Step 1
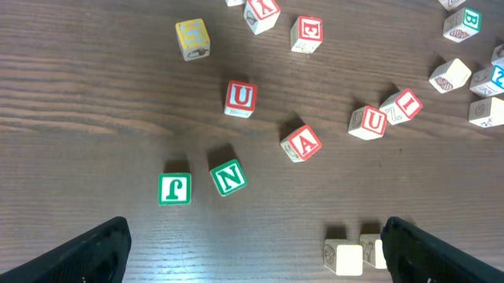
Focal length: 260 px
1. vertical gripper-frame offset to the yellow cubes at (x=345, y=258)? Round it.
down 16 cm
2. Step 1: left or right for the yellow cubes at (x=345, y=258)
right
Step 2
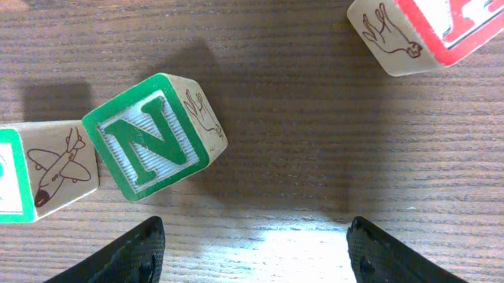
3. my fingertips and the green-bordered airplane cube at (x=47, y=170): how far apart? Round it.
7 cm
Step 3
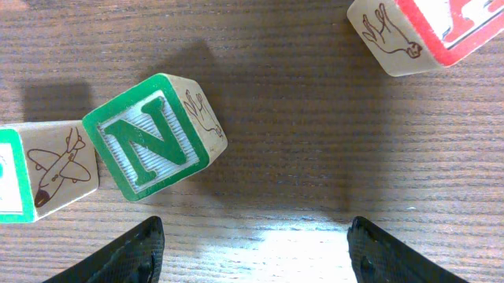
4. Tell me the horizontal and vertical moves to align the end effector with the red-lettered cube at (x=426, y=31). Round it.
right 4 cm and up 7 cm
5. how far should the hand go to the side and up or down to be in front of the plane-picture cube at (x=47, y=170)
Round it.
left 7 cm and up 3 cm
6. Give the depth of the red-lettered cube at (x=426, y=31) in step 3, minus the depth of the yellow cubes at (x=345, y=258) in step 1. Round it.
-21 cm
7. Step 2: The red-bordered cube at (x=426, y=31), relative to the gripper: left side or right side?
right
